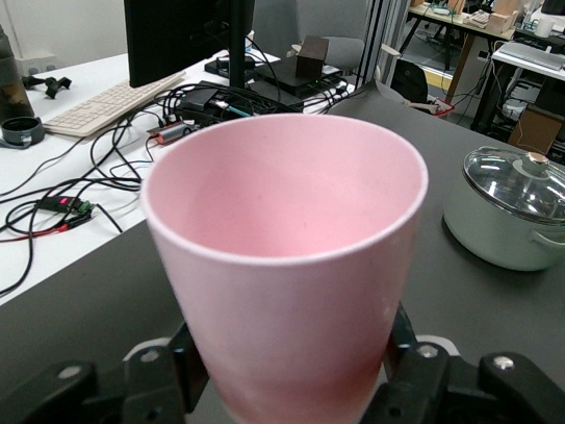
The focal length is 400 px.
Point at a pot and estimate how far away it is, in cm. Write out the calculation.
Position in the image: (516, 209)
Edges: (490, 262), (541, 155)
Size in the image = sqrt((541 - 490)^2 + (262 - 155)^2) = 119 px
Physical size: about 21.8 cm
Distance from the camera = focal length * physical size / size in the image = 400 * 21.8 / 119 = 73.3 cm
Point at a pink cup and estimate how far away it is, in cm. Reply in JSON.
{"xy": [283, 216], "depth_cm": 14.8}
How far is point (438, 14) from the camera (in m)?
2.493
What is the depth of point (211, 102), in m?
1.011
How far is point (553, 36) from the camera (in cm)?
224.5
